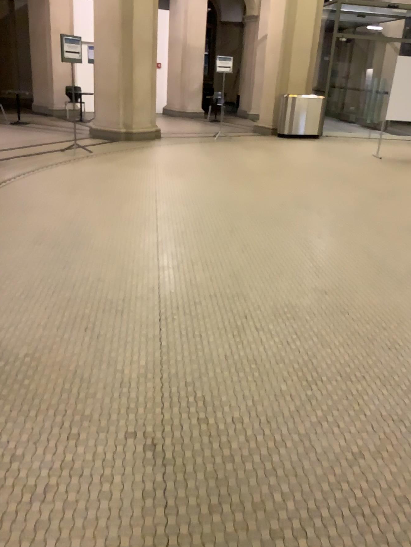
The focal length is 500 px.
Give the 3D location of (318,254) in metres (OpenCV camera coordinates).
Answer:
(0.99, -0.17, 4.33)

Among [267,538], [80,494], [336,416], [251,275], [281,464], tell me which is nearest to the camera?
[267,538]

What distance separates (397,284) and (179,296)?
5.62 feet

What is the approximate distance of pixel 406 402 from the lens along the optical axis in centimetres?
243

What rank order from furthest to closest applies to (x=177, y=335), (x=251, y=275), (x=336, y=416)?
1. (x=251, y=275)
2. (x=177, y=335)
3. (x=336, y=416)

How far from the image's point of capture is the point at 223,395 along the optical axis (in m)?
2.40

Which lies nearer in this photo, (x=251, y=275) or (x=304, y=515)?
(x=304, y=515)

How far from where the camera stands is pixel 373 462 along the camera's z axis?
2.04 m

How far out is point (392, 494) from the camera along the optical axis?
74.4 inches

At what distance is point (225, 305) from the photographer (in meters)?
3.34

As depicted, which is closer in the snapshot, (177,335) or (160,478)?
(160,478)

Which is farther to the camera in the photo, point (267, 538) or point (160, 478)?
point (160, 478)

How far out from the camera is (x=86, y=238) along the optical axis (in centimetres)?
438

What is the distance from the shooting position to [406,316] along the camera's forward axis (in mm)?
3318

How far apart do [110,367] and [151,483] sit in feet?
2.68

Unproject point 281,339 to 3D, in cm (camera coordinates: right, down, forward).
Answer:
(45, 39, 294)

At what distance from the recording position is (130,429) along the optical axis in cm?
213

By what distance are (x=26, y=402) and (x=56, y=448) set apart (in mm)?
354

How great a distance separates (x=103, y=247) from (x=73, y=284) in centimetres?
77

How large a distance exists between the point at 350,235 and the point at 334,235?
174 millimetres

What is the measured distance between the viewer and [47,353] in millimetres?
2645

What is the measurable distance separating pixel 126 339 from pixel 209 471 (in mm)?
1093

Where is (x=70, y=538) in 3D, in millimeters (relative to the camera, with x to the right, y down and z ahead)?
(-440, 867, 1630)
